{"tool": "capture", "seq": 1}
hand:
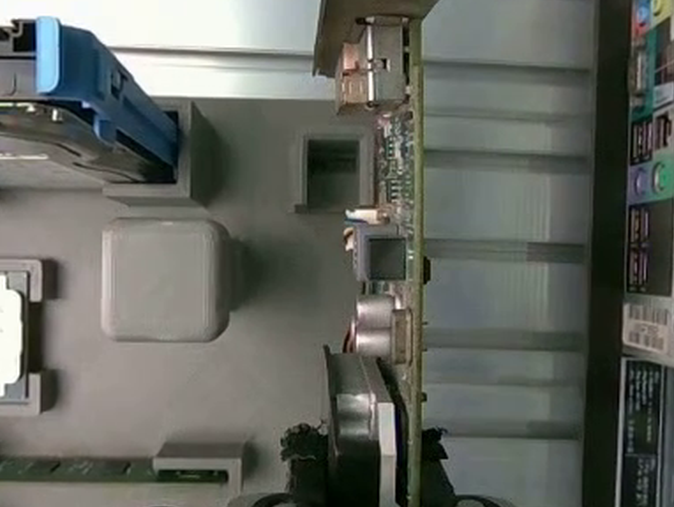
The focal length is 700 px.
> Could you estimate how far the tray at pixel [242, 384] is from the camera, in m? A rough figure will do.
0.30 m
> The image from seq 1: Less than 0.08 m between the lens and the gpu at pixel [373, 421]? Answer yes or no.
no
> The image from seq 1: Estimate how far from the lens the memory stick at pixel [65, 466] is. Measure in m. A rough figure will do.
0.28 m
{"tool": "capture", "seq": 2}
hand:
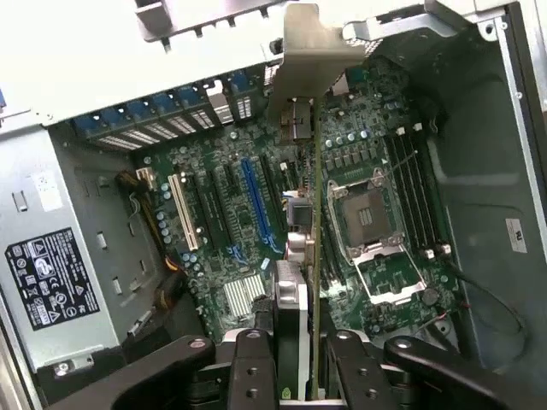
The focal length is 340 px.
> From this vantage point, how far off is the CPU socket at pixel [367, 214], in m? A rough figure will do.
0.39 m
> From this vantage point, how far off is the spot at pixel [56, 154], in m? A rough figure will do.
0.23 m
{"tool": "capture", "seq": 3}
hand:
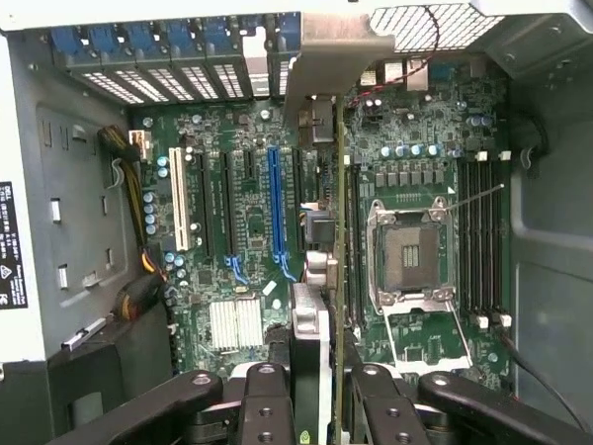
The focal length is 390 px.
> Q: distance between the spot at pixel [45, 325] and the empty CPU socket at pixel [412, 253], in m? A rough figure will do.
0.28 m
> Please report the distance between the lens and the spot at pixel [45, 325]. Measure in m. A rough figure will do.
0.20 m
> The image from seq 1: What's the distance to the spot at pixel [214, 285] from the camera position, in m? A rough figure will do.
0.16 m
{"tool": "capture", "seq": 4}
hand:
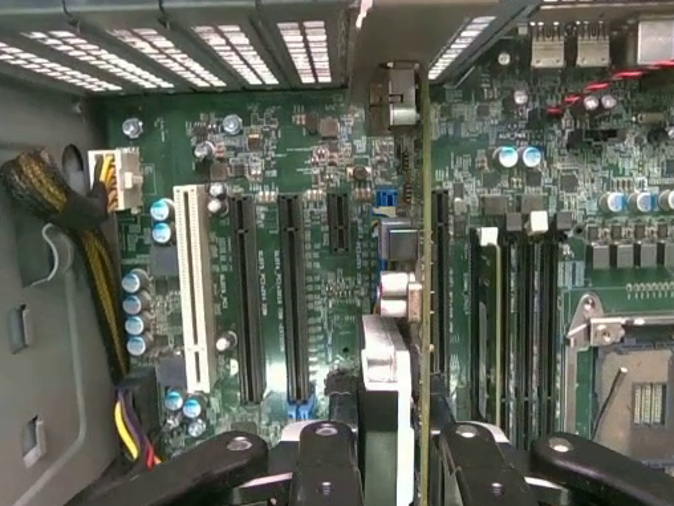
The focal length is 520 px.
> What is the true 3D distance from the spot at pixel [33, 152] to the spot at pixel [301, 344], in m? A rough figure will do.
0.12 m
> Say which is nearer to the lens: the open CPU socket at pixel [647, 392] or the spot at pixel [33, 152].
the spot at pixel [33, 152]
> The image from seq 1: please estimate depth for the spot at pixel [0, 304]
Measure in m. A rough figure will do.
0.28 m
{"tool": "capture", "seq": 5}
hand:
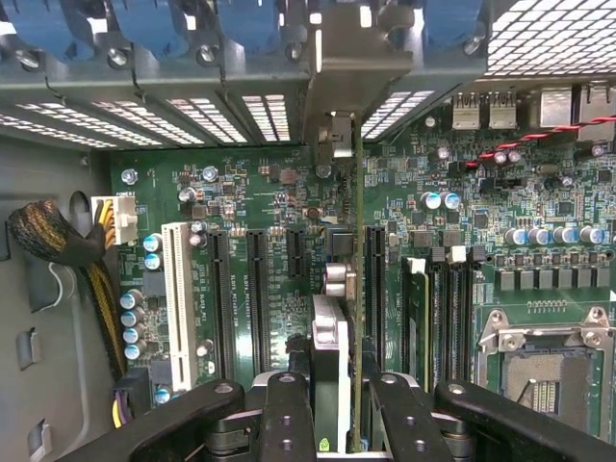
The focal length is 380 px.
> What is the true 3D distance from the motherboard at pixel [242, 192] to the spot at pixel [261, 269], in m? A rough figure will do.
0.04 m
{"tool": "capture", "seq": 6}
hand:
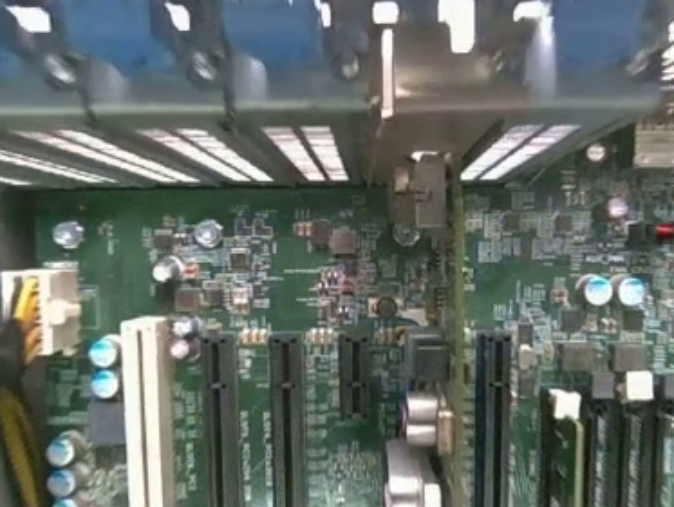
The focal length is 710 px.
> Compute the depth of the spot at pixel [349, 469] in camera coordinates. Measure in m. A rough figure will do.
0.21 m
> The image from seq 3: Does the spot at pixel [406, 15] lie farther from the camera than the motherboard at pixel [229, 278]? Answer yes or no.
no
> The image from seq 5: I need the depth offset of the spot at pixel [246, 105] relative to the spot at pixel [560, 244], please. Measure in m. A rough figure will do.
-0.09 m
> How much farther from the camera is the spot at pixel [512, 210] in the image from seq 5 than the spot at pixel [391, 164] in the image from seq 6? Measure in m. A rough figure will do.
0.04 m
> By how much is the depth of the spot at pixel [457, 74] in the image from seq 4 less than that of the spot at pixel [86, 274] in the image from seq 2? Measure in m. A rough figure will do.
0.04 m
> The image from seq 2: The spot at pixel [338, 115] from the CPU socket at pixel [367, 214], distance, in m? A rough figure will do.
0.12 m
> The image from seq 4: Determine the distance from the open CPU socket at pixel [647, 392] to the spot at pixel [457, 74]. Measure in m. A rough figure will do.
0.16 m
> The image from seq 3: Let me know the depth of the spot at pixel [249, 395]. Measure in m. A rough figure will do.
0.09 m
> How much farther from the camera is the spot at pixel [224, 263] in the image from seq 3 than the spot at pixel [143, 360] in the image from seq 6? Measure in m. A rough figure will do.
0.14 m
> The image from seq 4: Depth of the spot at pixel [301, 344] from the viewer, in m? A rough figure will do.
0.23 m
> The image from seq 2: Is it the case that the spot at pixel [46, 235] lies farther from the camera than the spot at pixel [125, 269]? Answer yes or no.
no
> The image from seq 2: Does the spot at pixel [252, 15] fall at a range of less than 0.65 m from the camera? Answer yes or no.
yes
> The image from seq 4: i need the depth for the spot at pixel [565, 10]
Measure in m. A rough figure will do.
0.18 m
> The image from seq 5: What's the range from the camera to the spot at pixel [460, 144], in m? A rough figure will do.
0.20 m
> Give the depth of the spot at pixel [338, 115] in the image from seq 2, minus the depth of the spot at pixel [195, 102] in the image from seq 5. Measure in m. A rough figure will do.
0.28 m
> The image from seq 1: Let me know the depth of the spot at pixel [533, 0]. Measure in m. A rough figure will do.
0.31 m
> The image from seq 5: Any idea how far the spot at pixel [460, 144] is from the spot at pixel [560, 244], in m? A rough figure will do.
0.08 m
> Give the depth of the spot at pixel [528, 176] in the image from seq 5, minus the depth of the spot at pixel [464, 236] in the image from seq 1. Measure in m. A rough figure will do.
-0.11 m
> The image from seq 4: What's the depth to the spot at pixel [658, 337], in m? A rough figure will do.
0.23 m
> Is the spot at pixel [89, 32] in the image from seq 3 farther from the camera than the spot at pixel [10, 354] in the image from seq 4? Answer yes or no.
yes
